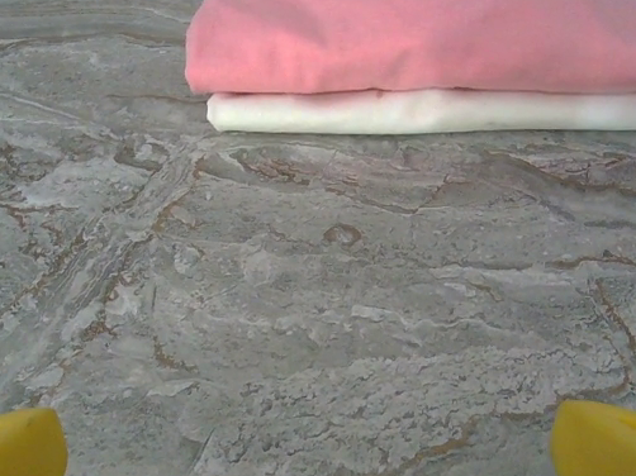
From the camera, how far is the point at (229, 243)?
The point at (229, 243) sits about 7.7 in away.
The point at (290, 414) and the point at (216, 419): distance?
It comes to 0.9 in.
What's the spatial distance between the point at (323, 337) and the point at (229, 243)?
Somewhere around 2.2 in.
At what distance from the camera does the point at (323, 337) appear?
Approximately 6.7 in.
